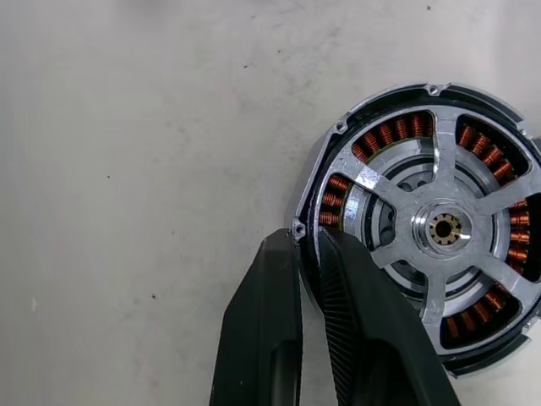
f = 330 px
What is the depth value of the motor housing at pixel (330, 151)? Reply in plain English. Relative to the camera, the motor housing at pixel (330, 151) sits at a depth of 4.3 inches.
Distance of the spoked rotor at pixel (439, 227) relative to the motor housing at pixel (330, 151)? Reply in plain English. A straight line from the motor housing at pixel (330, 151) to the spoked rotor at pixel (439, 227) would be 1.6 inches long.
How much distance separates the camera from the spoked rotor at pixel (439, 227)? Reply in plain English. From the look of it, the spoked rotor at pixel (439, 227) is 4.0 inches from the camera.
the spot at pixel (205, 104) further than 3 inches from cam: Yes.
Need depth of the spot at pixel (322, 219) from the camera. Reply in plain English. The depth of the spot at pixel (322, 219) is 4.1 inches.
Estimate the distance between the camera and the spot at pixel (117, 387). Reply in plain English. The depth of the spot at pixel (117, 387) is 4.4 inches.
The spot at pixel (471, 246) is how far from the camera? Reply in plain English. Along the camera's viewing axis, the spot at pixel (471, 246) is 3.9 inches out.
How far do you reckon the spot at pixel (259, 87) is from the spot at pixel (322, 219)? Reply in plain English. The direct distance between the spot at pixel (259, 87) and the spot at pixel (322, 219) works out to 2.2 inches.
